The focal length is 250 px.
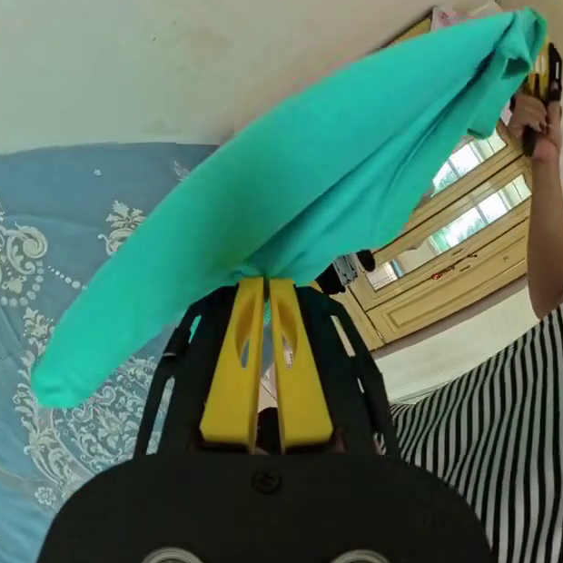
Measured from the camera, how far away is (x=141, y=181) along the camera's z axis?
2.807ft

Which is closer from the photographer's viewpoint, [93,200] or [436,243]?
[93,200]

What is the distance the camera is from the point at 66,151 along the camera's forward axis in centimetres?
63.8

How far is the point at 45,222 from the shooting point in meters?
0.512

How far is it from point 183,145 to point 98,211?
0.717 metres

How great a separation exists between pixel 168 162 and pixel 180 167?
0.208 ft

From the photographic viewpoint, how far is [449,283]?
2021 mm

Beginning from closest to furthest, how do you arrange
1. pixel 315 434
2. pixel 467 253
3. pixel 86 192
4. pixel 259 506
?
pixel 259 506 < pixel 315 434 < pixel 86 192 < pixel 467 253

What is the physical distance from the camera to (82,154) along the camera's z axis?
2.254ft

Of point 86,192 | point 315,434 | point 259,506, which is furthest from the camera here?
point 86,192

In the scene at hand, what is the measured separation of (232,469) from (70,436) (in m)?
0.646

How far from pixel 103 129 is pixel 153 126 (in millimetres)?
262

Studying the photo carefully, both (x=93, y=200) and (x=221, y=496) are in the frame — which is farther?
(x=93, y=200)

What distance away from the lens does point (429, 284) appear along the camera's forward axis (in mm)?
2085

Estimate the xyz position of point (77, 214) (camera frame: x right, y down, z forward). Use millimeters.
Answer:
(-611, -207, 602)

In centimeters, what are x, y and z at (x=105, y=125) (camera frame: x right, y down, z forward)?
(-67.9, -62.1, 74.2)

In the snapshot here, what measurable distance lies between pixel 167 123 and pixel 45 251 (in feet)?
2.785

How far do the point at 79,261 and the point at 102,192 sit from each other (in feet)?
0.964

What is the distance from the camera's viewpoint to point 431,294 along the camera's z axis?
6.899 ft

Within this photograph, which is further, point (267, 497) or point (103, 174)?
point (103, 174)

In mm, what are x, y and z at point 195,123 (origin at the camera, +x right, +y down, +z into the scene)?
(-441, -834, 1149)

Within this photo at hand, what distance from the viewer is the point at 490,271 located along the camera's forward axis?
1.829 m

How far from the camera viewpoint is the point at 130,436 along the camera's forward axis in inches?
18.94
